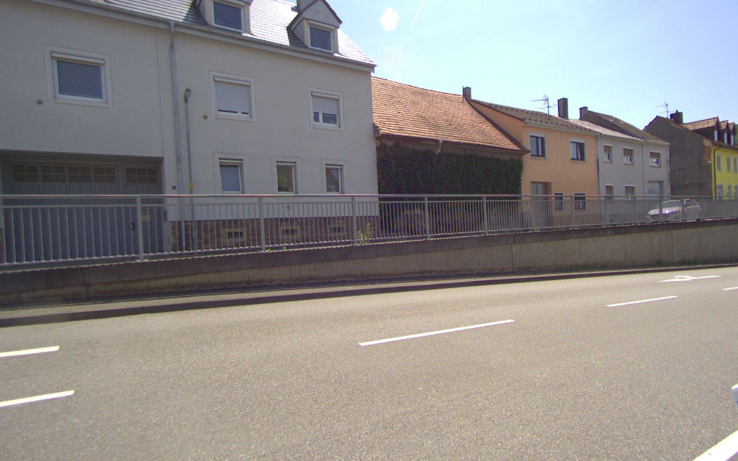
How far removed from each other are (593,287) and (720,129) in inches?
1976

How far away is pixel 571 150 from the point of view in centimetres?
2839

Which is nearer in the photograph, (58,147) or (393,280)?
(393,280)

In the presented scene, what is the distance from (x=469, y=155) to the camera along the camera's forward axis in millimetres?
21427

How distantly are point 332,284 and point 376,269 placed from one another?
159 centimetres

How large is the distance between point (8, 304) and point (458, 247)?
10714 millimetres

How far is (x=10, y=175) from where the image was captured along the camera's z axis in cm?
1250

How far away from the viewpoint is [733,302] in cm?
859

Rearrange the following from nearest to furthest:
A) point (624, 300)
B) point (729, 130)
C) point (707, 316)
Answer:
point (707, 316) → point (624, 300) → point (729, 130)

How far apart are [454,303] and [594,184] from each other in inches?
1047

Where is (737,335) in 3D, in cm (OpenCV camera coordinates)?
(539, 149, 567)

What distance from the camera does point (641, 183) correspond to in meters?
33.5

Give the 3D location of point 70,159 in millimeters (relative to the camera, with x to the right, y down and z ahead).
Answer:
(-10109, -2311, 13303)

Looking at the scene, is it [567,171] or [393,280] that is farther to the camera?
[567,171]

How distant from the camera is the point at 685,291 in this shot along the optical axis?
395 inches

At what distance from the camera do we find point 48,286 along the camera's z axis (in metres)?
7.09

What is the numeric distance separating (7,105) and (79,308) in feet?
28.4

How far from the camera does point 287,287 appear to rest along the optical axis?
903 centimetres

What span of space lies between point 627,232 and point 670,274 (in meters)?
3.70

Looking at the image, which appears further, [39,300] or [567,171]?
[567,171]

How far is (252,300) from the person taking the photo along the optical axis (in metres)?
7.93

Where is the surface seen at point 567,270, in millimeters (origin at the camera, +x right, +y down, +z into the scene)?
(7020, 1360, 13739)

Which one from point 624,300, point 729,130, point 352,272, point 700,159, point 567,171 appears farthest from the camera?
point 729,130
